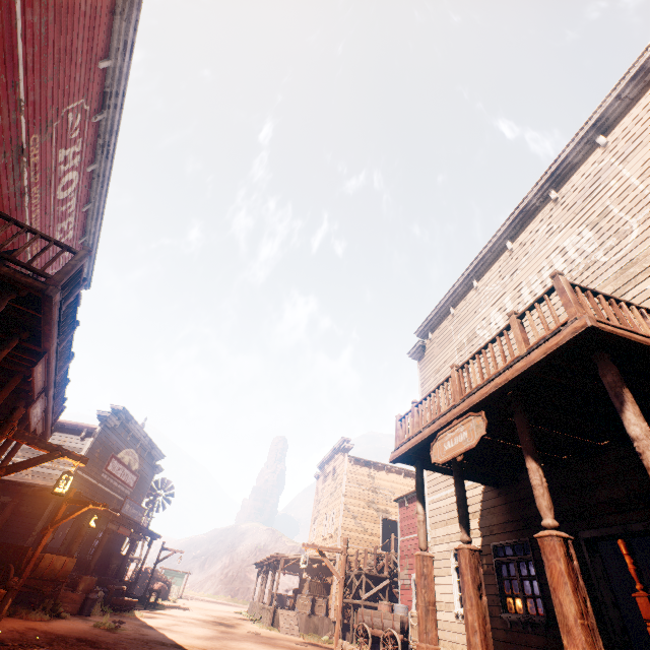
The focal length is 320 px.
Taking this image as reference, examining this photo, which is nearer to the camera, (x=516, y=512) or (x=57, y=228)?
(x=516, y=512)

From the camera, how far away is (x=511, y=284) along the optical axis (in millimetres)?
11094

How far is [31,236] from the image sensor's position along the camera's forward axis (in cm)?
1055

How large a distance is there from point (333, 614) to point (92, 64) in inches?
1141

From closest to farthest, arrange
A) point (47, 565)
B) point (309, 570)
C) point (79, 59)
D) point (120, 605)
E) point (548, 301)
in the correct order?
point (548, 301), point (79, 59), point (47, 565), point (120, 605), point (309, 570)

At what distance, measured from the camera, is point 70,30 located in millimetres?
7496

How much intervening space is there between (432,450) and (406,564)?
15.0 meters

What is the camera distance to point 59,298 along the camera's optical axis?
555cm

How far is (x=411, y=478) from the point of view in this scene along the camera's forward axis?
2750 centimetres

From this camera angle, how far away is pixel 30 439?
579cm

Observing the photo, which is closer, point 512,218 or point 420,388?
point 512,218

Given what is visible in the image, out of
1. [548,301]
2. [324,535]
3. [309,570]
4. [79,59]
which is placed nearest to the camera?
[548,301]

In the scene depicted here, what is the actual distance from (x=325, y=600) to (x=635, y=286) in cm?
2463

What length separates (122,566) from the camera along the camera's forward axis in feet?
65.3

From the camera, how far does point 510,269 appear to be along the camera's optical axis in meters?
11.4

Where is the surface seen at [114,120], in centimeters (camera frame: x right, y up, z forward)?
(-702, 682, 1083)

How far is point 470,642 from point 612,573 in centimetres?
1085

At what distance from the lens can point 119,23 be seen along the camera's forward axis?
28.7 feet

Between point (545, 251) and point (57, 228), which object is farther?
point (57, 228)

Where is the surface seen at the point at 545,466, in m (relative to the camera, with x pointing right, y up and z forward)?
(5.38, -3.45, 7.91)

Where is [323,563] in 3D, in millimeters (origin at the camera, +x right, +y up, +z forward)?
(-117, -18366, 25062)

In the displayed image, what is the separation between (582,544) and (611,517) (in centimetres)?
83

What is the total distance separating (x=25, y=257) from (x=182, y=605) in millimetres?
28740
